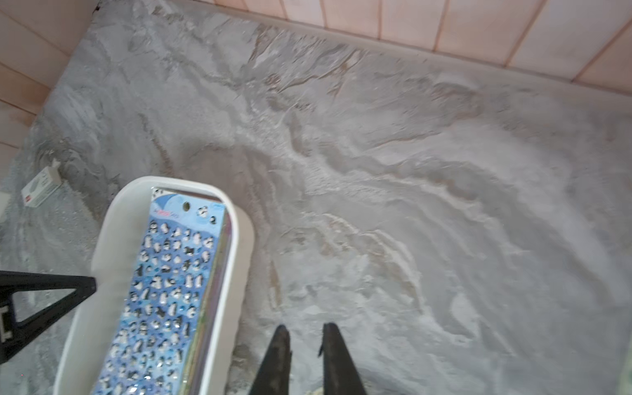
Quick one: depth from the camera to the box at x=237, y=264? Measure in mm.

276 millimeters.

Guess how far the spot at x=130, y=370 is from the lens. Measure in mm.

290 millimeters.

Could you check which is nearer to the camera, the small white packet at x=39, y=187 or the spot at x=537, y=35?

The spot at x=537, y=35.

